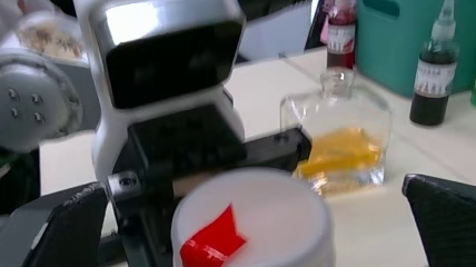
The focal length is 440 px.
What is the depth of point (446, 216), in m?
0.09
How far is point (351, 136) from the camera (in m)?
0.40
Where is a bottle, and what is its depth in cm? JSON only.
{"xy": [435, 66], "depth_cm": 47.3}
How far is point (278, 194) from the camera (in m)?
0.11
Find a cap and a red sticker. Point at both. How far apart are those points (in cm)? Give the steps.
Cap: at (253, 240), depth ≈ 9.2 cm
Red sticker: at (206, 253), depth ≈ 9.0 cm
Gap across the image ≈ 1.0 cm
Depth gap = 9.2 - 9.0 = 0.2 cm
Total distance = √(gap across the image² + depth gap²) = √(1.0² + 0.2²) = 1.0 cm
